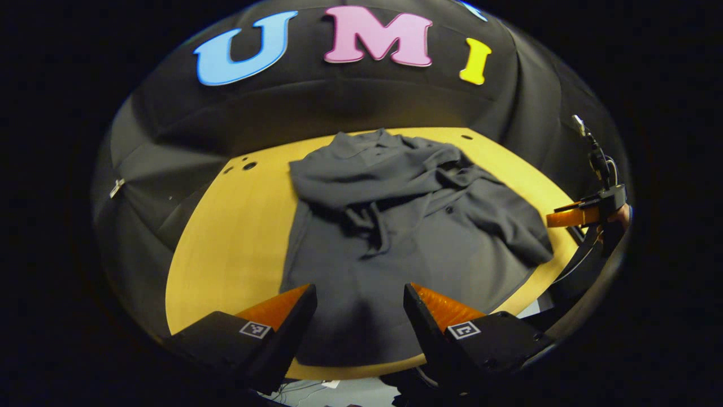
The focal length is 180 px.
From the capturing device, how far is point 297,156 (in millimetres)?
504

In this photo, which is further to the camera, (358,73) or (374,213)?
(358,73)

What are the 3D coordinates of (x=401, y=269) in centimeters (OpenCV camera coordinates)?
(5.4, 9.0, 22.0)

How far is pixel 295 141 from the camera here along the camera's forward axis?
0.58 meters

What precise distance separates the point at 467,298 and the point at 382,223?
6.62 inches

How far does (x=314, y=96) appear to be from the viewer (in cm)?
44.8

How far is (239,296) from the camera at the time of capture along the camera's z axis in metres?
0.19

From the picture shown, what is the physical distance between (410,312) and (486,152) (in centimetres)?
66.8

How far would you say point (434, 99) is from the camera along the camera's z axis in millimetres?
540

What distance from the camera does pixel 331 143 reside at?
1.741 feet

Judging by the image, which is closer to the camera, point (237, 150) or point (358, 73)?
point (358, 73)

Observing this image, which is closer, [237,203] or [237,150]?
[237,203]

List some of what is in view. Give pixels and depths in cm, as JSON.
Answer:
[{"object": "wooden table", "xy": [236, 238], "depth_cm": 27.3}, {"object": "dark grey collared shirt", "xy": [406, 226], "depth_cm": 26.1}]

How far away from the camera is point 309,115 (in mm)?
508

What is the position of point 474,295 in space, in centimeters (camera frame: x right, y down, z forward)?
(14.8, 12.7, 17.5)

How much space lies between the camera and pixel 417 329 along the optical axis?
0.290 ft

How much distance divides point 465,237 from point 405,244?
0.319ft

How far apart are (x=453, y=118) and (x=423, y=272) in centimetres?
77.3
